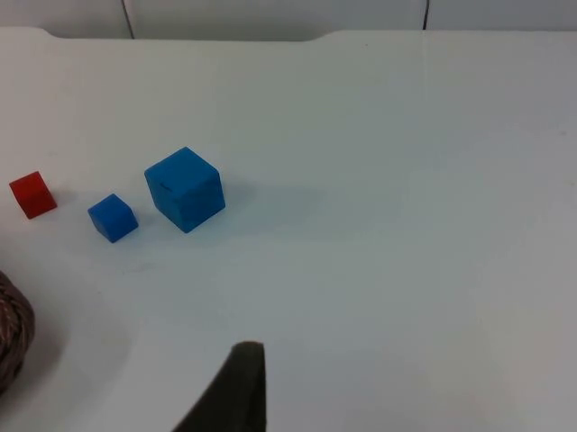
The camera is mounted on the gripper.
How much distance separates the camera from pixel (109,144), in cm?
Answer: 60.2 centimetres
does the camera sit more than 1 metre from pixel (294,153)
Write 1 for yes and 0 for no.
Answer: 0
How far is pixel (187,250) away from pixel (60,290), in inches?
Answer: 4.4 inches
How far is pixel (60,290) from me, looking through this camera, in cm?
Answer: 47.6 centimetres
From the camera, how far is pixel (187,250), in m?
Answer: 0.499 metres
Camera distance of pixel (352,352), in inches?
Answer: 16.7 inches
